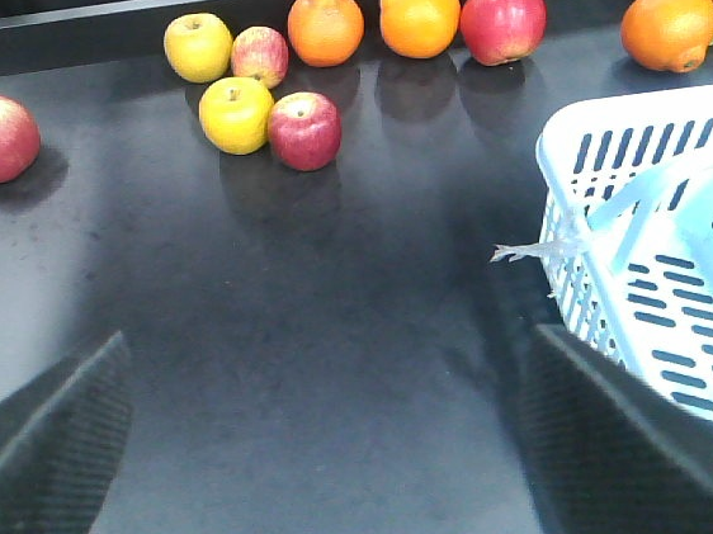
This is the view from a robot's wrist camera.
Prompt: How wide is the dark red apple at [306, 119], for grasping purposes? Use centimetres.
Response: 7.3 cm

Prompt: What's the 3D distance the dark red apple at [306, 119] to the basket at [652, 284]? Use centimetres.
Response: 33.8 cm

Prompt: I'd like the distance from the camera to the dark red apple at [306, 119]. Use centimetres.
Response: 61.0 cm

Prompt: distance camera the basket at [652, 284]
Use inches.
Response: 21.0 in

